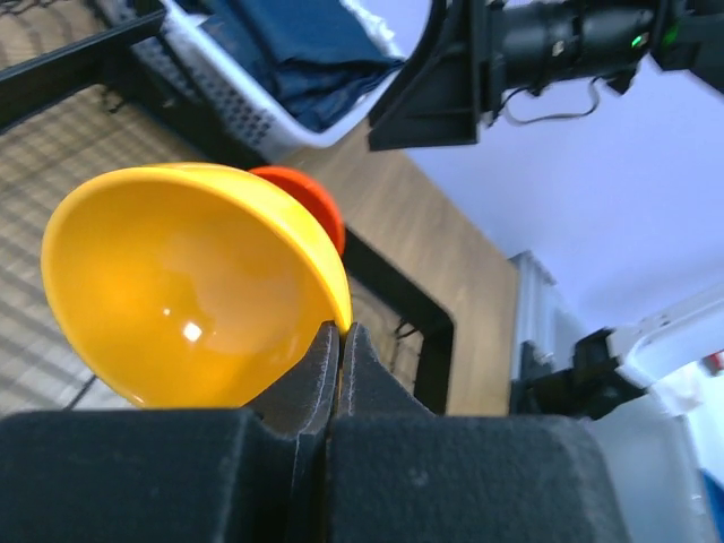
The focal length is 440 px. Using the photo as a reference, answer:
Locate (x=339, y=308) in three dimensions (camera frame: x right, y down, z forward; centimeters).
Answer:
(-0.7, 0.9, 13.1)

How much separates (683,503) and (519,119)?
2.442 ft

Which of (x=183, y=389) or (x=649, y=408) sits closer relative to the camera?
(x=183, y=389)

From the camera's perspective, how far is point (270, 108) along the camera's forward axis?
0.379 m

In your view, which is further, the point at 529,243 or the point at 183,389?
the point at 529,243

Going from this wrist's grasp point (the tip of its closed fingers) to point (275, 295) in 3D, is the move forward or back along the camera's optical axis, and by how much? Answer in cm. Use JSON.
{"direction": "forward", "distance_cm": 3.6}

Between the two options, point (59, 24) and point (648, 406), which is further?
point (648, 406)

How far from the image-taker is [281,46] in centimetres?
40.7

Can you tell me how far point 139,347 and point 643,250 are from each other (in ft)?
2.710

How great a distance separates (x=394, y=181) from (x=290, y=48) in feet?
0.956

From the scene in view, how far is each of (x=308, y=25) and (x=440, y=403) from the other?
0.403 metres

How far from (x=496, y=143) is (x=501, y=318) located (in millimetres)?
291

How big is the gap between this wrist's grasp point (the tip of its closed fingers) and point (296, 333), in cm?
4.1

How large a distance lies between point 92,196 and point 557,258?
83.1 centimetres

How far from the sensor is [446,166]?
30.84 inches

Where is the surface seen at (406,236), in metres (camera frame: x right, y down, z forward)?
(0.058, -0.056, 0.619)

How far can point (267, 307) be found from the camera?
0.614 feet

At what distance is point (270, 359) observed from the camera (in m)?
0.186

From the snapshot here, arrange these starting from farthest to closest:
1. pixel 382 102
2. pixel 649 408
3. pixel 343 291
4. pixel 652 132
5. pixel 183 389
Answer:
1. pixel 649 408
2. pixel 652 132
3. pixel 382 102
4. pixel 183 389
5. pixel 343 291

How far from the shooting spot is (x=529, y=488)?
30mm

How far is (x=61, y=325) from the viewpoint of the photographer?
0.150m

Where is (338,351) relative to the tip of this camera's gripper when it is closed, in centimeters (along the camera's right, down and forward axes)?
(-0.1, 0.1, -2.9)

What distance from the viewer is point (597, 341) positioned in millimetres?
549

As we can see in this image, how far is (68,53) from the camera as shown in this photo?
0.286 meters

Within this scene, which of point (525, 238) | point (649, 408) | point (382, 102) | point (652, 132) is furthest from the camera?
point (649, 408)

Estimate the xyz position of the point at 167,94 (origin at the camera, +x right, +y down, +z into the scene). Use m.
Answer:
(-0.170, -0.157, 0.379)

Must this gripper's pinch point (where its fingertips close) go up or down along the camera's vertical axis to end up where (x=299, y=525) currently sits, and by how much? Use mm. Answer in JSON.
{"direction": "down", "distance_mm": 17}
